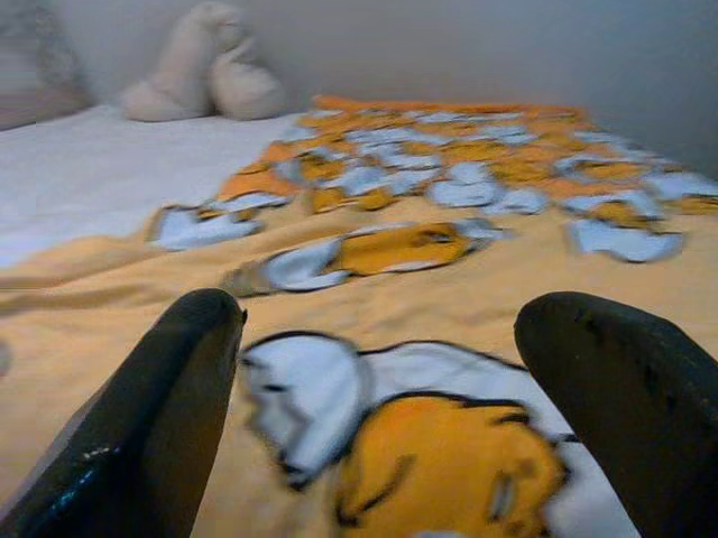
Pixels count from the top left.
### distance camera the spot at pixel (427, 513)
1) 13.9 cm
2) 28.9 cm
2) 28.9 cm

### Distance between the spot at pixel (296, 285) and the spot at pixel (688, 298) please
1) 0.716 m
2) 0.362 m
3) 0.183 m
2) 0.362 m

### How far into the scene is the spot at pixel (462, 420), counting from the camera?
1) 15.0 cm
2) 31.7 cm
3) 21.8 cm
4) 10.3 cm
2) 31.7 cm

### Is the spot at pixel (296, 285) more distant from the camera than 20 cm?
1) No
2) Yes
2) Yes

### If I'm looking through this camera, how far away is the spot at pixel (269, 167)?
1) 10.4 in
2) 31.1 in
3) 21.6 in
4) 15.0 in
2) 31.1 in

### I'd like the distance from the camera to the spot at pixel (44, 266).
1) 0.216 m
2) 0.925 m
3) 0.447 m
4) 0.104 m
3) 0.447 m

